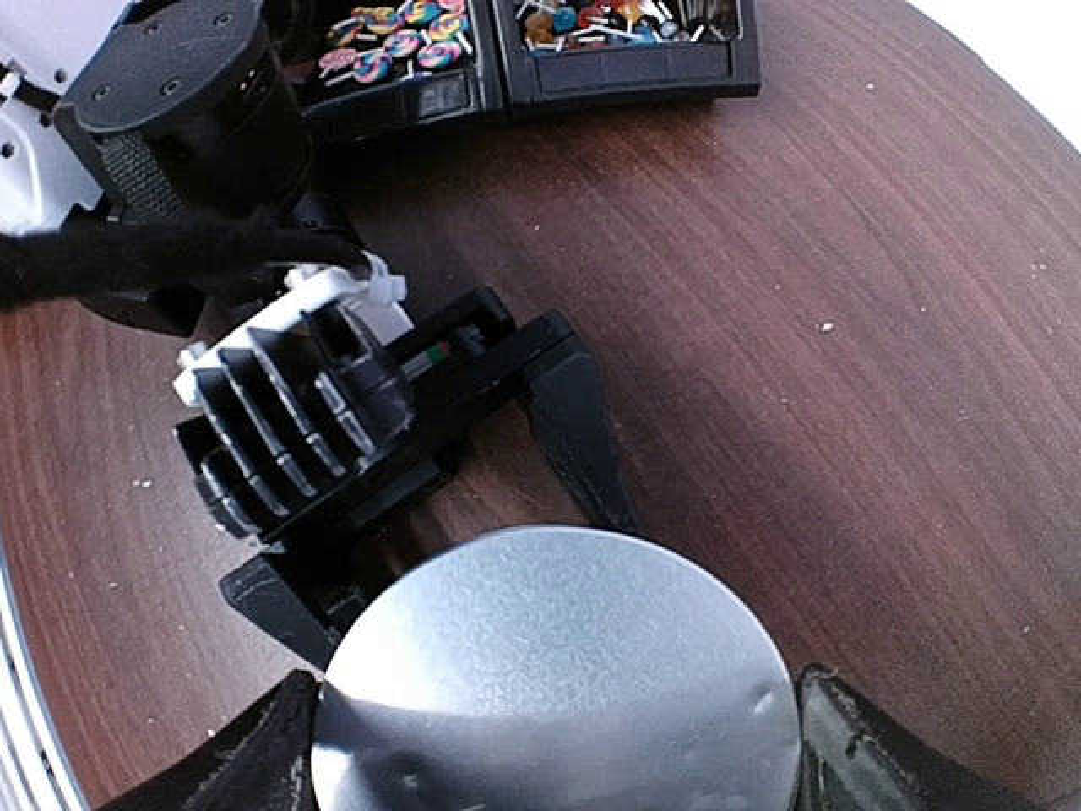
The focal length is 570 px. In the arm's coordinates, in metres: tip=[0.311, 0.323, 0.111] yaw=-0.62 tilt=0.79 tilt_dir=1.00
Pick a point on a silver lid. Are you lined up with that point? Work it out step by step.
Silver lid: pixel (549, 668)
Where the gripper would land if lowered straight down: (558, 708)
Gap right in the picture ≈ -0.001 m
Gap up in the picture ≈ 0.009 m
Picture right, in the arm's axes = (cos(yaw), sin(yaw)) = (cos(-0.62), sin(-0.62)) = (0.814, -0.581)
Picture up, in the arm's axes = (-sin(yaw), cos(yaw)) = (0.581, 0.814)
Move = gap right · picture right + gap up · picture up = -0.001 · (0.814, -0.581) + 0.009 · (0.581, 0.814) = (0.004, 0.008) m
New position = tip + move = (0.311, 0.323) + (0.004, 0.008) = (0.315, 0.331) m
Length of the move = √(0.004² + 0.008²) = 0.009 m
Lined up (within 0.02 m)? 0.009 < 0.02, so yes
